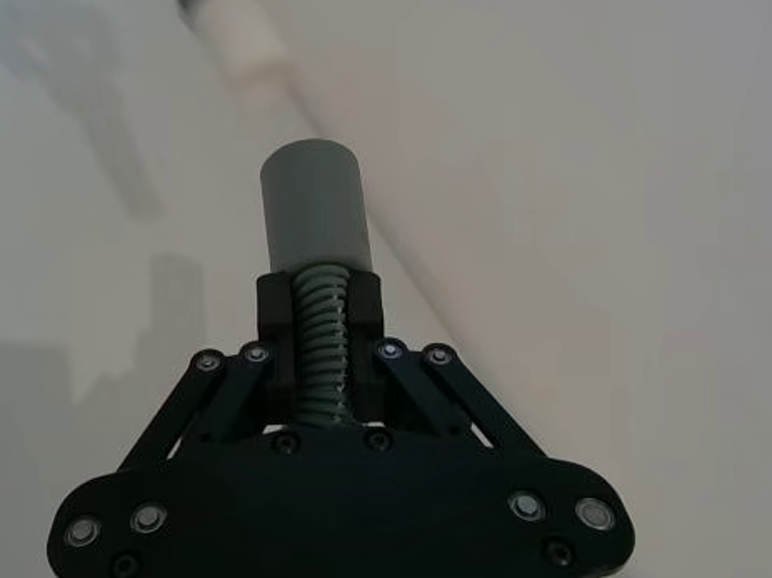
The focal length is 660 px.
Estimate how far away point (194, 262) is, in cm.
31.6
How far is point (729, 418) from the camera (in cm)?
34.6
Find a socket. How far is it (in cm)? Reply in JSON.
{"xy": [312, 200], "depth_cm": 16.5}
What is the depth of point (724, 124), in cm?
33.5
